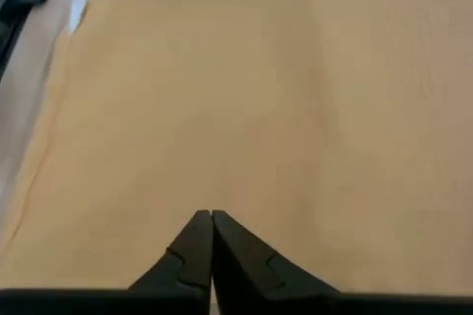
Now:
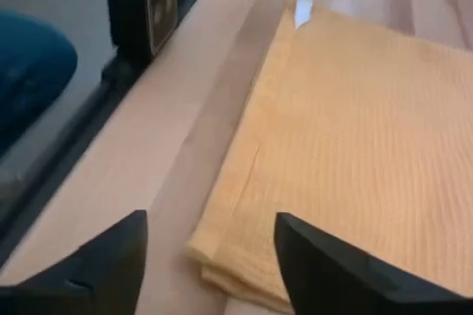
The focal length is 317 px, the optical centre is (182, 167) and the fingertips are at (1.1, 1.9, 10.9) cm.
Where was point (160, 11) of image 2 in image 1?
out of view
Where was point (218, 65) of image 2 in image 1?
[24, 114]
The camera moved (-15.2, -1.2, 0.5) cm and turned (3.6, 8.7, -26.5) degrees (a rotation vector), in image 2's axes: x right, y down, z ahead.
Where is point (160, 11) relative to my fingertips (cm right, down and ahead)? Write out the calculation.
Match in image 1: out of view, so can't triangulate
Depth by eye ≈ 19.5 cm
Right of the camera = (x − centre x) × depth / focal length = (160 − 182) × 19.5 / 317 = -1.4 cm
Down from the camera = (y − centre y) × depth / focal length = (11 − 167) × 19.5 / 317 = -9.6 cm
From the fingertips = (right, down, depth) − fingertips = (-1.4, -9.6, 19.5) − (1.1, 1.9, 10.9) = (-2.5, -11.5, 8.6) cm
Is that point where the fingertips would close? no
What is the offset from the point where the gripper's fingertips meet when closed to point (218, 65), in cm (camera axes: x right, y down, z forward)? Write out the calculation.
Match in image 1: (24, 114)
Lens distortion: small
Corrected for the turn = (24, 114) rotated by (-3.6, -8.7, 26.5) degrees = (4, 50)
Shift in x = 4 − 218 = -214 px
Pixels from centre = 4 − 182 = -178 px
Depth = (focal length × move right − pixels from centre × move ahead) / shift = (317 × (-15.2) − (-178) × 0.5) / (-214) = (-4818.4 − (-89)) / (-214) = -4729.4 / (-214) = 22.1 cm
Right of the camera = (x − centre x) × depth / focal length = (218 − 182) × 22.1 / 317 = 2.5 cm
Down from the camera = (y − centre y) × depth / focal length = (65 − 167) × 22.1 / 317 = -7.1 cm
From the fingertips = (right, down, depth) − fingertips = (2.5, -7.1, 22.1) − (1.1, 1.9, 10.9) = (1.4, -9.0, 11.2) cm
Is that point where the fingertips would close? no
